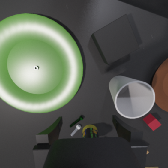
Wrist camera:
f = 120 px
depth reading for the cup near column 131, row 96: 304 mm.
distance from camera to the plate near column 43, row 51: 302 mm.
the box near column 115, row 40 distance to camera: 253 mm.
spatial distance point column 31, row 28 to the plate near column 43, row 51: 57 mm.
